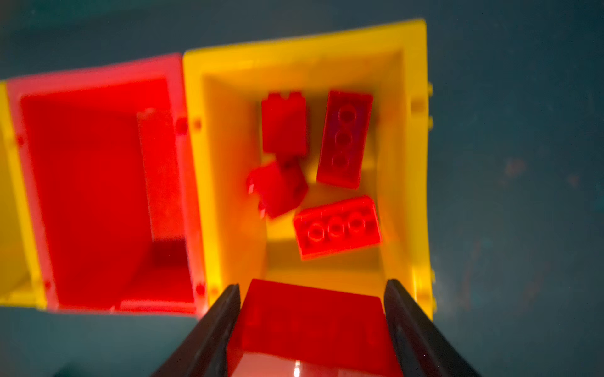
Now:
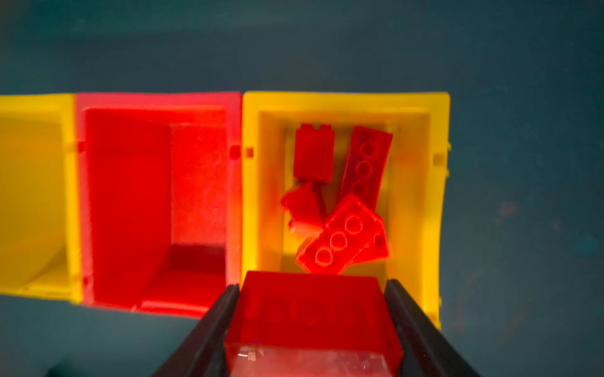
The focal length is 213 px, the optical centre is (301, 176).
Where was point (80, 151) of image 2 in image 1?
[21, 144]
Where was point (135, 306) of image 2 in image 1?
[113, 307]
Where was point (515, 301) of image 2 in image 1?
[529, 270]
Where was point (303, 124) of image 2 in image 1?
[270, 94]
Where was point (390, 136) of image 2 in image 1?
[370, 97]
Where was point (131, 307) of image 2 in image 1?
[108, 308]
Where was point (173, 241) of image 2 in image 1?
[153, 238]
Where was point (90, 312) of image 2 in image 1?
[84, 315]
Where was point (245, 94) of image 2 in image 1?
[185, 56]
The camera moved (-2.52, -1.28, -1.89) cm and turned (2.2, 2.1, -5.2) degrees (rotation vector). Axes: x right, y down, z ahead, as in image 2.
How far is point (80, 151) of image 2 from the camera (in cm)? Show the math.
Same point in image 1: (21, 144)
Lens distortion: small
Without the rotation = (21, 144) rotated by (-2.2, -2.1, 5.2) degrees = (5, 124)
Shift in x = 5 − 80 = -75 px
Pixels from centre = 5 − 301 = -296 px
Depth = (focal length × move right − pixels from centre × move ahead) / shift = (213 × (-2.52) − (-296) × (-1.89)) / (-75) = (-536.76 − 559.44) / (-75) = -1096.2 / (-75) = 14.6 cm
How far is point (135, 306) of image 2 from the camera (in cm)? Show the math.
Same point in image 1: (113, 307)
Lens distortion: small, but non-square pixels can throw off triangulation
Depth by eye ≈ 17.5 cm
